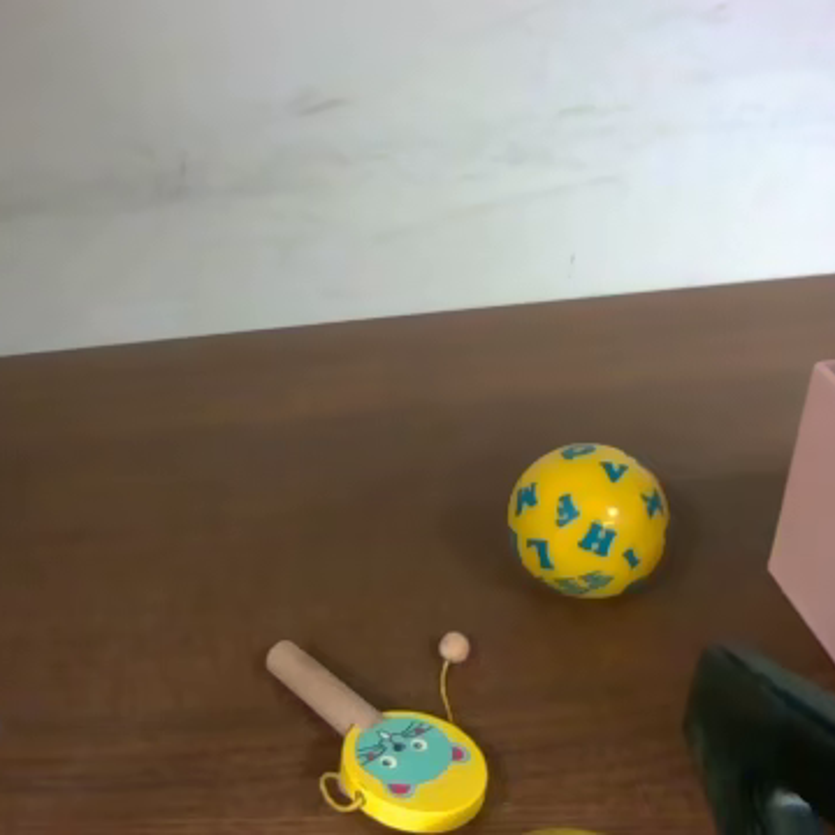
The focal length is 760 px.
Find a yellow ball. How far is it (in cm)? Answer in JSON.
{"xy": [585, 513], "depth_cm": 31.4}
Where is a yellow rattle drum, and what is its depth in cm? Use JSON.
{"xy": [411, 775], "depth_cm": 25.3}
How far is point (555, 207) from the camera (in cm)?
59.8
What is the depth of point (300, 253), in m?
0.621
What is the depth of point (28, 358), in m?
0.656
